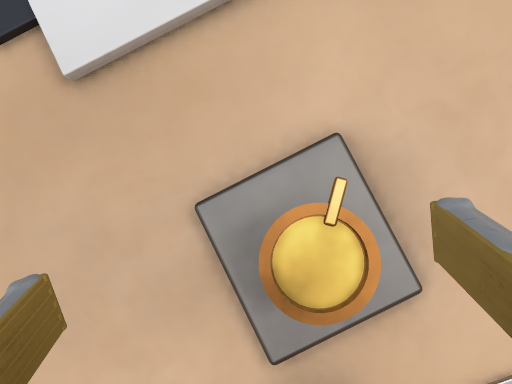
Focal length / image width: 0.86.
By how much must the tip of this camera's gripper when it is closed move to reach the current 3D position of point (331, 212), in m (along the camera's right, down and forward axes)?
(0.050, -0.016, 0.094)

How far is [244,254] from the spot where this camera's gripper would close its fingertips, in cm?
20.1

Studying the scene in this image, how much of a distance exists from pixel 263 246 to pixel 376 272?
0.223ft

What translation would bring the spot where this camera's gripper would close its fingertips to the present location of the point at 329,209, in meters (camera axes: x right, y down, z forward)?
(0.049, -0.018, 0.094)

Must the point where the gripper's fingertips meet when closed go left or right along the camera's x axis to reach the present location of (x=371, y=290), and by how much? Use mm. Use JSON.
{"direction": "right", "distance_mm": 73}

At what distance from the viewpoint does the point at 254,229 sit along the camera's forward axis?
37.1cm

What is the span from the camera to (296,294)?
0.272 metres

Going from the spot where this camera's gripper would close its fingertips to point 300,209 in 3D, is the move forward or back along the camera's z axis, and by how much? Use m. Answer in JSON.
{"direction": "forward", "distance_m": 0.096}

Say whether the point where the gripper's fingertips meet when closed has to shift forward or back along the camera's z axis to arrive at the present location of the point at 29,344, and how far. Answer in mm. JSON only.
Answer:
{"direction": "back", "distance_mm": 22}

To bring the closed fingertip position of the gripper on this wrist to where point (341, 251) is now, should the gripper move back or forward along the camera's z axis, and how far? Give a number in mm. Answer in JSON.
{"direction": "forward", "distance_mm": 103}

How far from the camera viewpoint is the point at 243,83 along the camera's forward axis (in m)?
0.396

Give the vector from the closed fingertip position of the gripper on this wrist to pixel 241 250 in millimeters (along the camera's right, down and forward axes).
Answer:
(-7, 21, 200)

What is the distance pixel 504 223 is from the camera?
0.373 metres

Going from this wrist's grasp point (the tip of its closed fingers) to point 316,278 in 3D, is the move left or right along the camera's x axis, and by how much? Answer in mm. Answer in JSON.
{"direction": "right", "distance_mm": 42}

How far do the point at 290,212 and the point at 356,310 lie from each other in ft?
0.226

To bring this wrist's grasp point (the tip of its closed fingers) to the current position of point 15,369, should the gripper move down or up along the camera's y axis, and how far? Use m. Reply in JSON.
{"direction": "down", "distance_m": 0.028}

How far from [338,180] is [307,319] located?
8.4 cm

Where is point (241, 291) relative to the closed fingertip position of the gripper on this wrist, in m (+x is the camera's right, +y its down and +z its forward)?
(-0.007, 0.054, 0.197)

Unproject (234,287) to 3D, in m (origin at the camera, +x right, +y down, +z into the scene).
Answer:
(-0.018, 0.079, 0.369)

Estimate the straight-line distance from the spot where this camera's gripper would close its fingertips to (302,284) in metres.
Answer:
0.112
